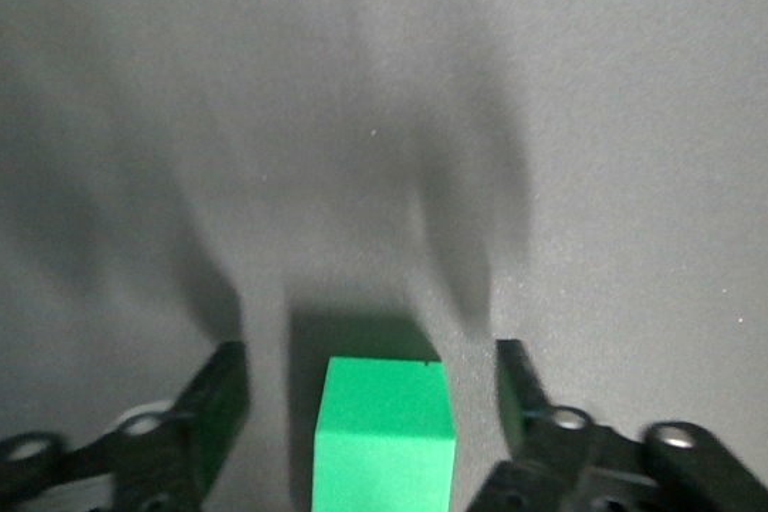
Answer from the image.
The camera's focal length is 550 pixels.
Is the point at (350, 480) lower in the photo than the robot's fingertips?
Yes.

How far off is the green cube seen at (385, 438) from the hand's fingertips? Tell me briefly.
Straight-line range from the fingertips to the green cube seen at (385, 438): 3.1 centimeters.

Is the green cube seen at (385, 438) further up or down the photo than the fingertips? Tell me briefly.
The green cube seen at (385, 438) is further down in the photo.

